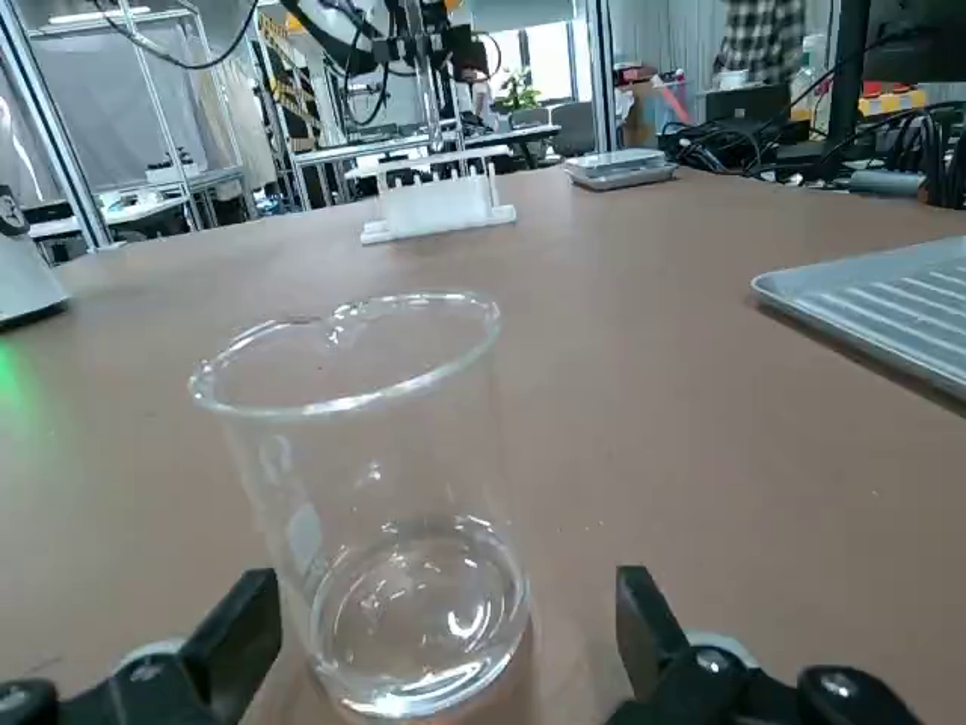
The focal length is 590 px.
Q: Where is the tray near (894,305) relative to my fingertips, in my own frame?
A: Right 25.6 cm, then up 6.7 cm, then forward 20.6 cm.
